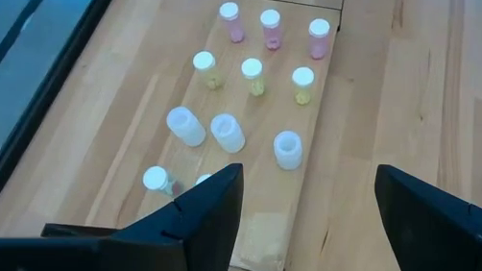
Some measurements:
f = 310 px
Judging by the image, how wide do you think the white bottle seen at (226, 130) is in millimetres? Tell me briefly.
Answer: Somewhere near 32 millimeters.
Along the viewing direction, how far away is the white cap seen at (271, 16) in millimetres? Tell me briefly.
Answer: 427 millimeters or so.
What's the z-distance of the white bottle seen at (226, 130) from the camera in millimetres? Answer in a sentence.
Answer: It's about 368 millimeters away.
